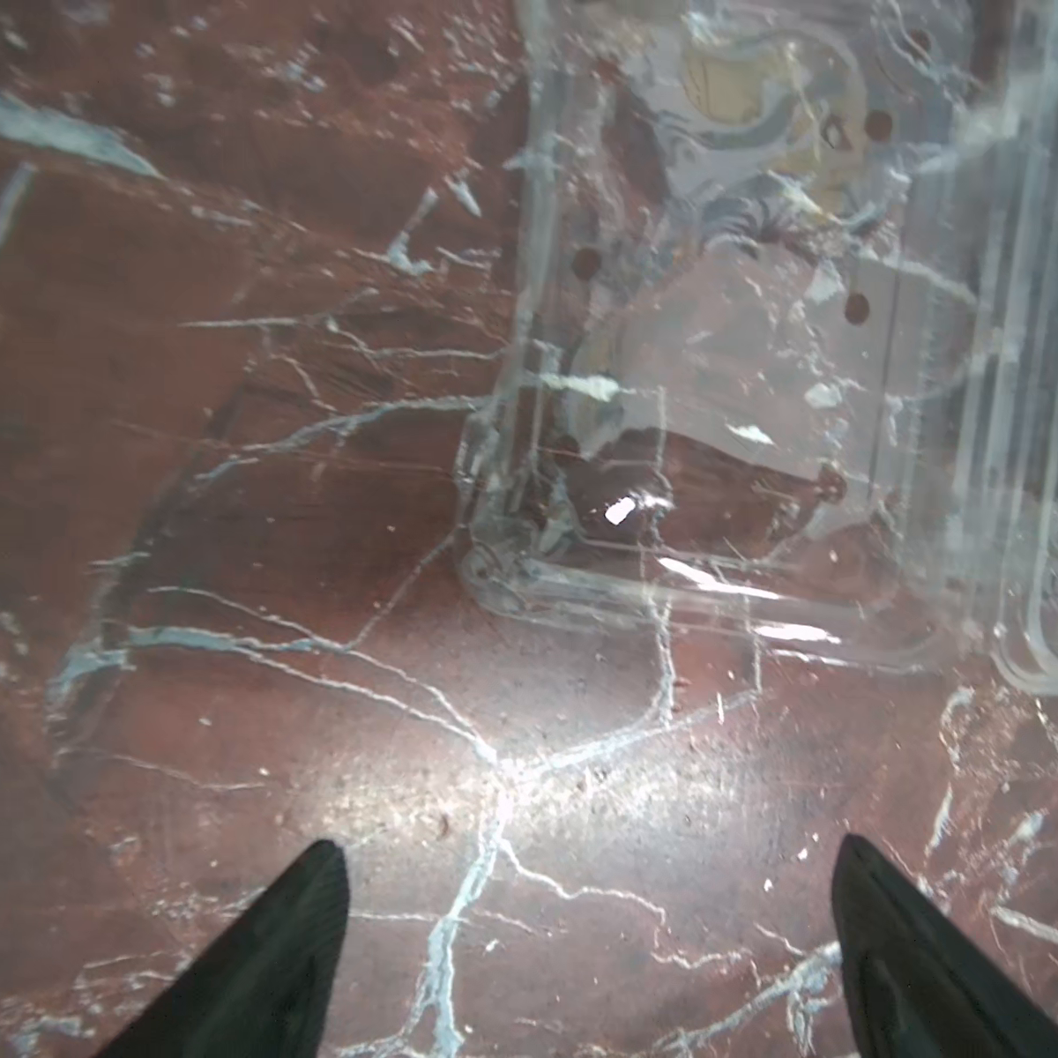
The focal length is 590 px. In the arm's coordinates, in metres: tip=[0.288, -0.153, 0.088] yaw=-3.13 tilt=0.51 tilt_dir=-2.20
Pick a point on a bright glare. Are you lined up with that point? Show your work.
Bright glare: pixel (502, 786)
Where the gripper would land: (503, 704)
Gap right in the image ≈ -0.001 m
Gap up in the image ≈ -0.022 m
Image right, in the arm's axes = (cos(yaw), sin(yaw)) = (cos(-3.13), sin(-3.13)) = (-1.000, -0.012)
Image up, in the arm's axes = (-sin(yaw), cos(yaw)) = (0.012, -1.000)
Move = gap right · image right + gap up · image up = -0.001 · (-1.000, -0.012) + (-0.022) · (0.012, -1.000) = (0.001, 0.022) m
Target = tip + move = (0.288, -0.153) + (0.001, 0.022) = (0.289, -0.131) m
Distance to move = √(0.001² + 0.022²) = 0.022 m
Lined up (within 0.02 m)? 0.022 ≥ 0.02, so no
